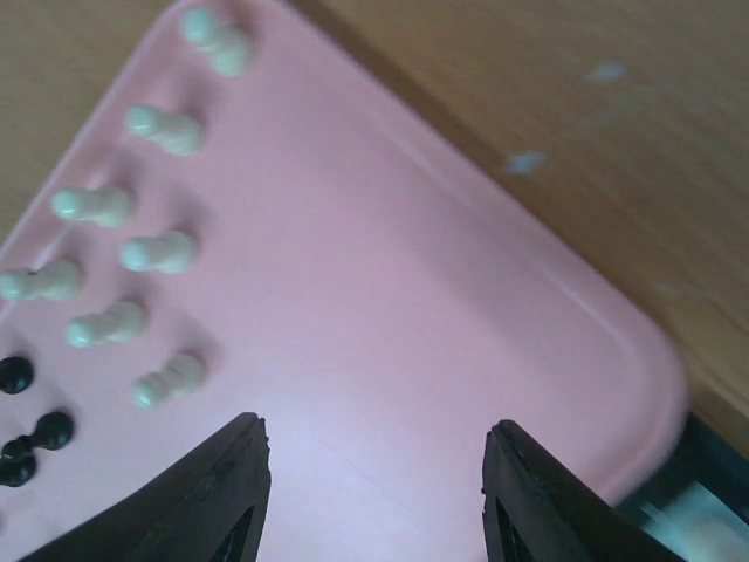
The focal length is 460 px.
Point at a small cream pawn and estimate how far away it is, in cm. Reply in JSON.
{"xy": [180, 377], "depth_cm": 16.9}
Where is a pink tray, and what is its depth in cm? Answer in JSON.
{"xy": [372, 301], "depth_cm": 16.5}
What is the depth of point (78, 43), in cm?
18.0
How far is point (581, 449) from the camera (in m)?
0.156
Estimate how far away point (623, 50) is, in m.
0.146
